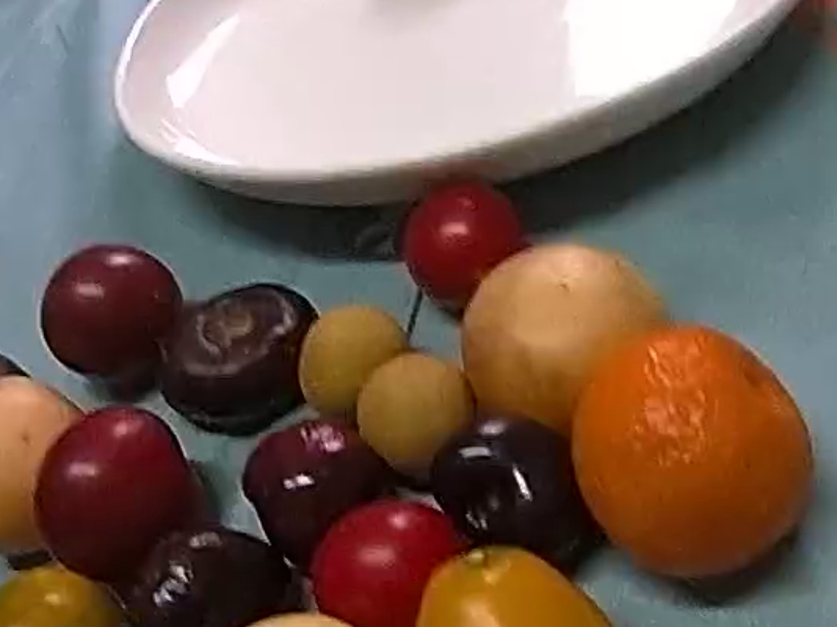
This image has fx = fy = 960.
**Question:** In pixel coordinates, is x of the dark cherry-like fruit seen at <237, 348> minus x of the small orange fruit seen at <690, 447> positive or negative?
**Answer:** Negative

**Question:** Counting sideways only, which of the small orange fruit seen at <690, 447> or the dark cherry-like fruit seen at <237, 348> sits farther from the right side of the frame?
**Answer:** The dark cherry-like fruit

